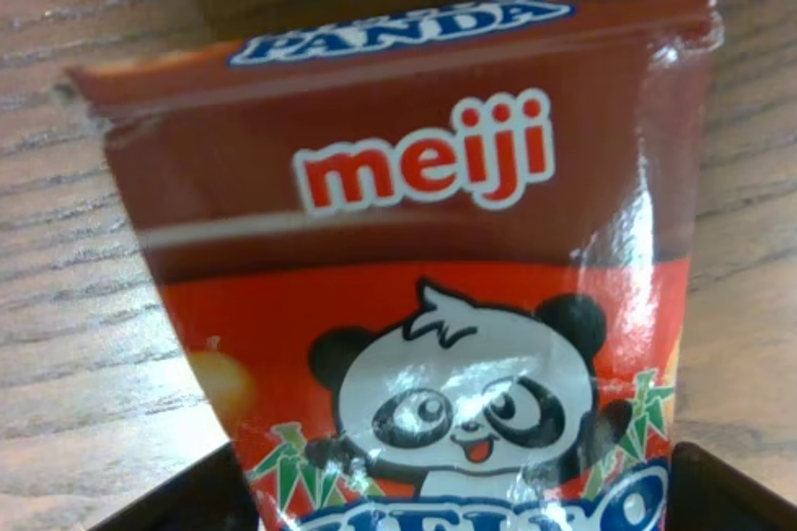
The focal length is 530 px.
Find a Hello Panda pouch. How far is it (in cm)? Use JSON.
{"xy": [405, 173], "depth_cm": 4.9}
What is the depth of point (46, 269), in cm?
9.1
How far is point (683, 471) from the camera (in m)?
0.08
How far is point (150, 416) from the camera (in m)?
0.11
